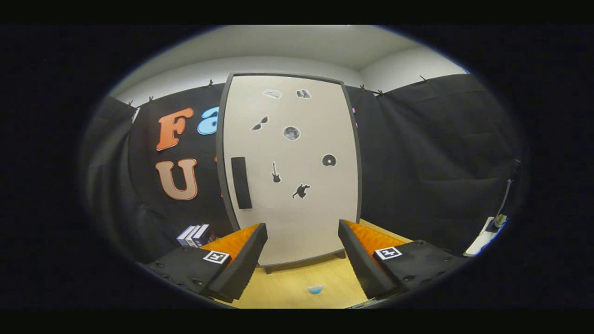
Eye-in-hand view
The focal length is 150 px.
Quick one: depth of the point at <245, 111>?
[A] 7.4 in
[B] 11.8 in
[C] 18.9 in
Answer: B
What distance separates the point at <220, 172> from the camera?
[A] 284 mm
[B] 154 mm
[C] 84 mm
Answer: A
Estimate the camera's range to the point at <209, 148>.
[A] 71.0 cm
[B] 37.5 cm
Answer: A
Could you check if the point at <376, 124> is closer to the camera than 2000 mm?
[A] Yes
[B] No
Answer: A
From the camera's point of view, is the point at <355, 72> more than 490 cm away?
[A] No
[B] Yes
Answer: A
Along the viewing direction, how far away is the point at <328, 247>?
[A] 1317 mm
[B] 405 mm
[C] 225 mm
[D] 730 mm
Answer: B
